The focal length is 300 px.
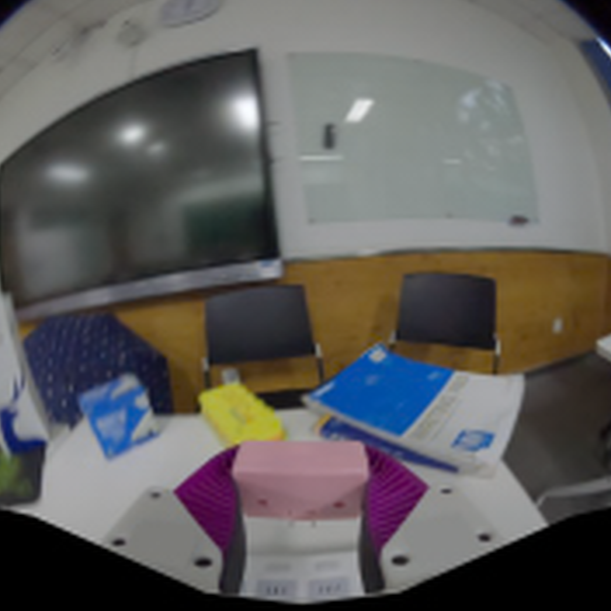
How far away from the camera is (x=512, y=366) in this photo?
169.3cm

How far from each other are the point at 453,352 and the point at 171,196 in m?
1.680

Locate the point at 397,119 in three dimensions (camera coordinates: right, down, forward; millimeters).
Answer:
(464, -954, 1280)

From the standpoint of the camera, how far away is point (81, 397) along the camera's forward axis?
38.0 centimetres

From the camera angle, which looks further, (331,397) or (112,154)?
(112,154)

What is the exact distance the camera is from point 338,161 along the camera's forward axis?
1330mm

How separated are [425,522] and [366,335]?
1496 mm

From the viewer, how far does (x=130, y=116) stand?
1.042 metres

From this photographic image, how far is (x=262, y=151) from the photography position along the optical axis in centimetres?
118.3

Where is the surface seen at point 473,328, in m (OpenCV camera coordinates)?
(0.680, 0.080, 1.091)

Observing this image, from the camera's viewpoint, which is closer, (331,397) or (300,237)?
(331,397)

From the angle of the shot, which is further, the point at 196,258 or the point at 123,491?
the point at 196,258

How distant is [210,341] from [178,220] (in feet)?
1.816

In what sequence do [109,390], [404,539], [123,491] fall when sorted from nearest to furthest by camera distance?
[404,539]
[123,491]
[109,390]

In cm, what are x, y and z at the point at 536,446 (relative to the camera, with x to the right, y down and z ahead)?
(125.8, 72.5, 113.2)

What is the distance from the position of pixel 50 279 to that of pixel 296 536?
1712mm

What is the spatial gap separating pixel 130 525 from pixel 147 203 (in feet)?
4.590

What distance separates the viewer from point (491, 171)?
1.370m

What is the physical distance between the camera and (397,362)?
0.547 meters

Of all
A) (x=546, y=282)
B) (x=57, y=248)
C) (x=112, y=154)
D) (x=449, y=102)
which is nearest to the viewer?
(x=112, y=154)

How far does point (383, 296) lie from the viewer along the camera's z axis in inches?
59.11

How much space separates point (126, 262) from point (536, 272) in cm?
235.5

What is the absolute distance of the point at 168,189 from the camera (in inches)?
46.33
